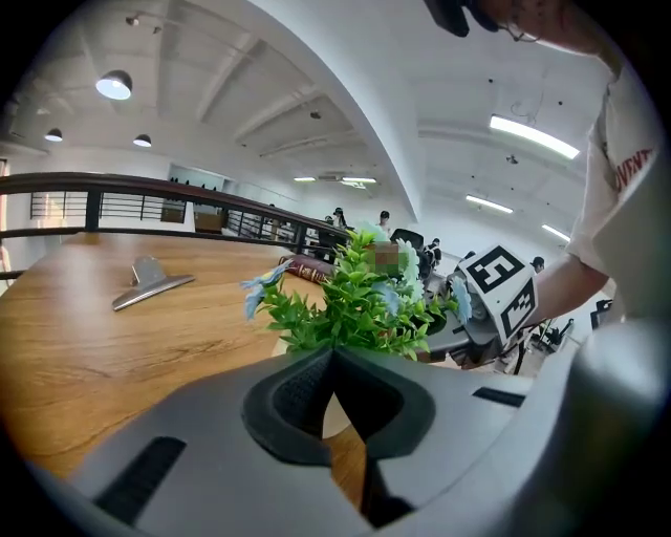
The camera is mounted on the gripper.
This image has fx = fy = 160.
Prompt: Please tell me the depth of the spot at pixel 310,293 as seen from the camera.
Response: Approx. 16.4 inches

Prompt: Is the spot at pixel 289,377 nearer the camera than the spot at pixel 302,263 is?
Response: Yes

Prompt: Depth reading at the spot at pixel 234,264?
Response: Approx. 17.2 inches

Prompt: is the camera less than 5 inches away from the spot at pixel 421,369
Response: Yes

